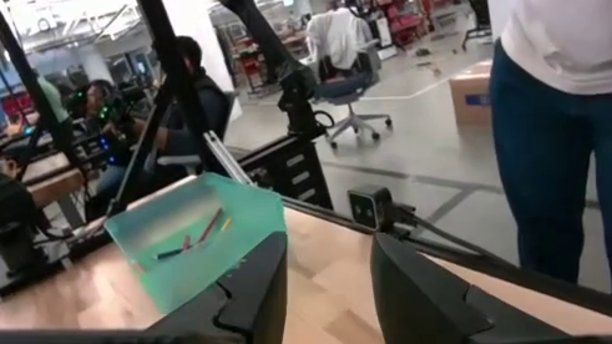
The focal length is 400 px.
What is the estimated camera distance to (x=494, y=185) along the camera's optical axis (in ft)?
7.470

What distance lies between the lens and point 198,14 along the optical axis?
4678mm

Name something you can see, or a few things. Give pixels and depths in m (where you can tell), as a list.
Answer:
- green tray (198, 232)
- person (596, 105): 0.640 m

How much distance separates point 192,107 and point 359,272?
0.498 m

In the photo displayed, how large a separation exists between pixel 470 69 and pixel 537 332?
3729mm

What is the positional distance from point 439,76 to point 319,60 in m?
1.921

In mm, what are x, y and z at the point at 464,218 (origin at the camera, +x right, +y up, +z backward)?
(805, -238, -2057)

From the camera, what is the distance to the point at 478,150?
2.780 metres

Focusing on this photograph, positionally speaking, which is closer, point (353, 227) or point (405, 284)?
point (405, 284)

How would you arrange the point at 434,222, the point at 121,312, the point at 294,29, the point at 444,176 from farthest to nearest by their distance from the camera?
the point at 294,29 > the point at 444,176 > the point at 434,222 > the point at 121,312

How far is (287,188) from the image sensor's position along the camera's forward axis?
0.901 metres

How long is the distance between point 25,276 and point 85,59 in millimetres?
4098

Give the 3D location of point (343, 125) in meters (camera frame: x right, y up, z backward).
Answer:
(0.364, 0.457, -3.986)

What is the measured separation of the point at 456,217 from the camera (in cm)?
209.4

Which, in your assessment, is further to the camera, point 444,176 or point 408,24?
point 408,24

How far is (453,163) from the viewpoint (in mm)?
2704

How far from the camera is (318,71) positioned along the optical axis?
3721 mm

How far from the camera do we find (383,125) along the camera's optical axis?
396.9 centimetres
